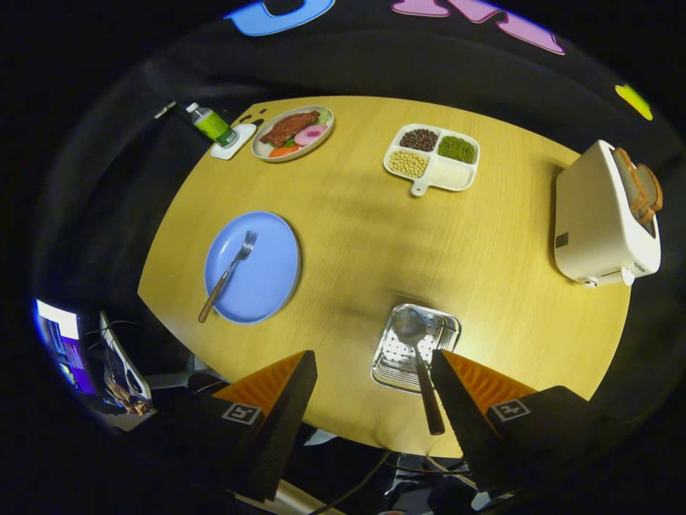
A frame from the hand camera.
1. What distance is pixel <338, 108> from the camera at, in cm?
49.1cm
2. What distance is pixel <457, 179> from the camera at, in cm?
32.8cm
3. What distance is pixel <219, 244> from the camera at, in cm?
40.1cm
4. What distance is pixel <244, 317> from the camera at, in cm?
35.4cm
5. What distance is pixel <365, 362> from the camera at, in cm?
29.4cm
